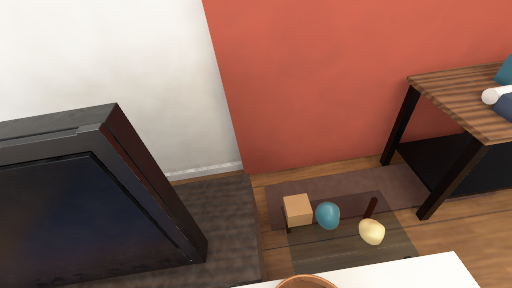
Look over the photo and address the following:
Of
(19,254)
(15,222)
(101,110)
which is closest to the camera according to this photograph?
(101,110)

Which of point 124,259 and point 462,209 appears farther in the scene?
point 462,209

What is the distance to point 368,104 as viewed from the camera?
1600mm

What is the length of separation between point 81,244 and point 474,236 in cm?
212.4

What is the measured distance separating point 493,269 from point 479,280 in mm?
123

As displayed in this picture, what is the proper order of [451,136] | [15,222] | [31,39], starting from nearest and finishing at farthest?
[15,222] → [31,39] → [451,136]

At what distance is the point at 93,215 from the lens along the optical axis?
0.66m

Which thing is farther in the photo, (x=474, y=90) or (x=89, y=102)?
(x=89, y=102)

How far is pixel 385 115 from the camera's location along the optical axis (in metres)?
1.69

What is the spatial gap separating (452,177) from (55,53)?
2.31 meters

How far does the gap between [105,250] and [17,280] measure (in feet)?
1.52

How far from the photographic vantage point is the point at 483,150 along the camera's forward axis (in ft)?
3.46

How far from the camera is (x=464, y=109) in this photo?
1124 millimetres

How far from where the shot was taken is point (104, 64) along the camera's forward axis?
132.3cm

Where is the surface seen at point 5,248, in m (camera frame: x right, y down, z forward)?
(-0.821, 0.343, 0.732)

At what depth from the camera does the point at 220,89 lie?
1520mm

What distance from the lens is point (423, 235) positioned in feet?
4.83

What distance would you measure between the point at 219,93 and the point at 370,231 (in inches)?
47.86

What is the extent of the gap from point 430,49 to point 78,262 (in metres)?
2.09

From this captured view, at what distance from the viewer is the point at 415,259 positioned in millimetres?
969

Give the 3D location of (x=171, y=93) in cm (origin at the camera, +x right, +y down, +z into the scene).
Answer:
(-56.8, -33.9, 150.0)

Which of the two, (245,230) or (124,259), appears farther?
(245,230)

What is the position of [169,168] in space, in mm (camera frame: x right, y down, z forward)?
(-775, 219, 1999)
